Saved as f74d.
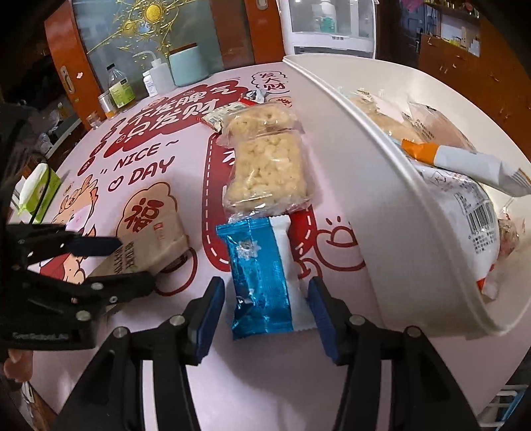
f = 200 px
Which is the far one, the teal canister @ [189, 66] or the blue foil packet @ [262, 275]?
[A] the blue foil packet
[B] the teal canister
[B] the teal canister
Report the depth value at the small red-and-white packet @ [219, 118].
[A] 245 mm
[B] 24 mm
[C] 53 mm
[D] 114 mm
[A] 245 mm
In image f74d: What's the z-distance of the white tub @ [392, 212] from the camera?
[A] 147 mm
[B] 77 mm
[B] 77 mm
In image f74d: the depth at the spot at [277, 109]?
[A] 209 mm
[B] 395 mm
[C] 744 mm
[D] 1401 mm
[A] 209 mm
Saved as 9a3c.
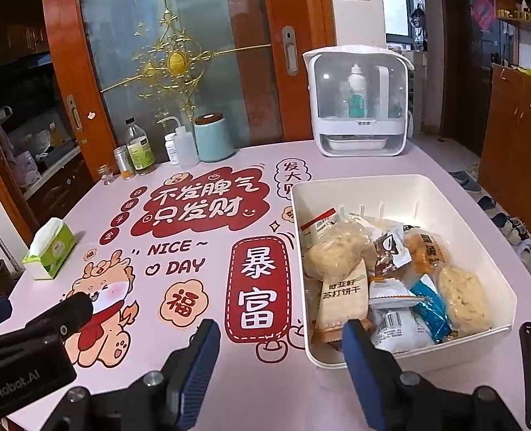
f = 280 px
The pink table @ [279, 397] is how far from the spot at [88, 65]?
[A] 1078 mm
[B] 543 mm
[A] 1078 mm
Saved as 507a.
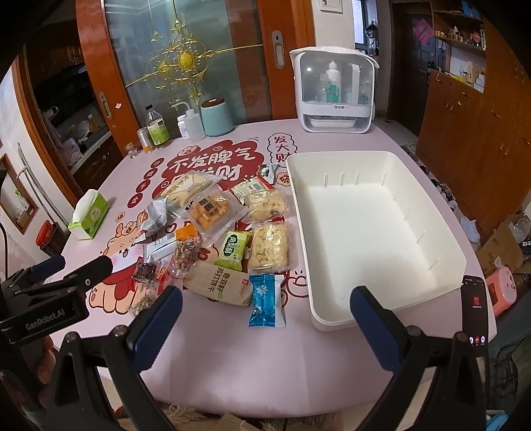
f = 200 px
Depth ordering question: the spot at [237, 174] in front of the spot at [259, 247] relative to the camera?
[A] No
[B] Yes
[A] No
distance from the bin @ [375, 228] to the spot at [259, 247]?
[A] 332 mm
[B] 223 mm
[B] 223 mm
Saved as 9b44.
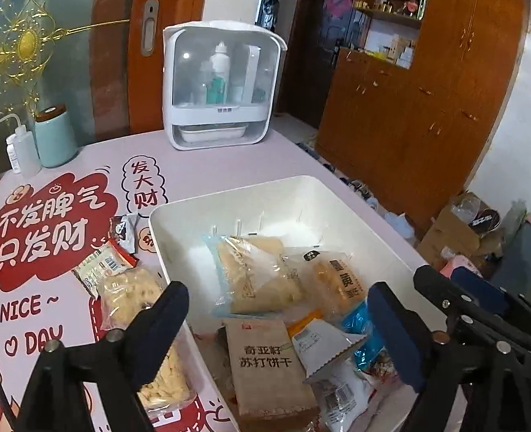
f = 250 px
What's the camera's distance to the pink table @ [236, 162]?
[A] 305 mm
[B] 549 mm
[B] 549 mm
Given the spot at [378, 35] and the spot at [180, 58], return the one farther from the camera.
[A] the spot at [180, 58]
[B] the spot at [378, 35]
[B] the spot at [378, 35]
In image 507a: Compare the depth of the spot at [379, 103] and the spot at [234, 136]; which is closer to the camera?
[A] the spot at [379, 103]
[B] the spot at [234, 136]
[B] the spot at [234, 136]
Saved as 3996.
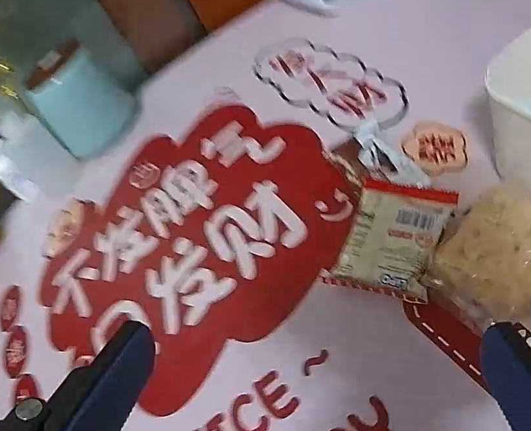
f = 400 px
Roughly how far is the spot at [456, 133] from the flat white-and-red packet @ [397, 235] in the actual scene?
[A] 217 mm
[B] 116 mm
[B] 116 mm
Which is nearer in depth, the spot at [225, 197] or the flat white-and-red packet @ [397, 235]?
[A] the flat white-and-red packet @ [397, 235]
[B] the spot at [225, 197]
[A] the flat white-and-red packet @ [397, 235]
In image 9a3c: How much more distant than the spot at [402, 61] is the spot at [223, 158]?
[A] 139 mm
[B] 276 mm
[B] 276 mm
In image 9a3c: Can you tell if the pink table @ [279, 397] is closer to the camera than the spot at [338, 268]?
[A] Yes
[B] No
[A] Yes
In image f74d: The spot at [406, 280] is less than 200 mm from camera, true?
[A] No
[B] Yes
[B] Yes
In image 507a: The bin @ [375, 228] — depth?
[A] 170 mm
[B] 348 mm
[B] 348 mm
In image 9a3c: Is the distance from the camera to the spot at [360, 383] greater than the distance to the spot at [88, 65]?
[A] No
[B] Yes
[A] No
